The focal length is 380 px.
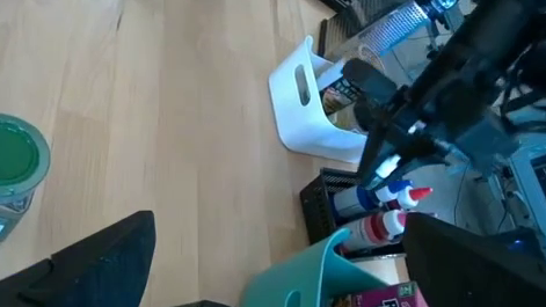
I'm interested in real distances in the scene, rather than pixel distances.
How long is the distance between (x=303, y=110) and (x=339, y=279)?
0.666ft

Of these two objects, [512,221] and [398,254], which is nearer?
[398,254]

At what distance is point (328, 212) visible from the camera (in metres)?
0.436

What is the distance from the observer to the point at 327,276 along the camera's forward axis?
40.0 cm

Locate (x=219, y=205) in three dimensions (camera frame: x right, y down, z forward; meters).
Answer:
(-0.056, 0.055, 0.392)

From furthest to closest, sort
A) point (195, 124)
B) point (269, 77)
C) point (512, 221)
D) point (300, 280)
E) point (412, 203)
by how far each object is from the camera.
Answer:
point (512, 221) → point (269, 77) → point (412, 203) → point (195, 124) → point (300, 280)

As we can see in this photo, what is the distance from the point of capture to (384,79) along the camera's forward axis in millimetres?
335

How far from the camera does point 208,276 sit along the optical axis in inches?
13.74

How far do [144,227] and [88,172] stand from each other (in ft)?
0.814

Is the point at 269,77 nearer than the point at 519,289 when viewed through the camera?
No

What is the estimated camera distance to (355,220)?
18.79 inches

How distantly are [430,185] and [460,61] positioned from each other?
2.726 metres

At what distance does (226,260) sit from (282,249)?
8.2 cm

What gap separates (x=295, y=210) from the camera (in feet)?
1.544

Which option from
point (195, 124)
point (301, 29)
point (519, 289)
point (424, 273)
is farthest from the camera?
point (301, 29)

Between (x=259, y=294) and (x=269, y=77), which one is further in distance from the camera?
(x=269, y=77)

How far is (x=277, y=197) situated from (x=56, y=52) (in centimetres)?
27.9

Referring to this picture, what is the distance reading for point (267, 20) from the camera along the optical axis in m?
0.598

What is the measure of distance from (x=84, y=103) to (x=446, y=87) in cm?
32.3

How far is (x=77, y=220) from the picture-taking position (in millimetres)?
287

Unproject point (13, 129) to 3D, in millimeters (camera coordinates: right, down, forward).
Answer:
(-132, -12, 183)

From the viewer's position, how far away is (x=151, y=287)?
30.7cm

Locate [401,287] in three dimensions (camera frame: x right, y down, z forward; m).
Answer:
(0.123, 0.129, 0.365)
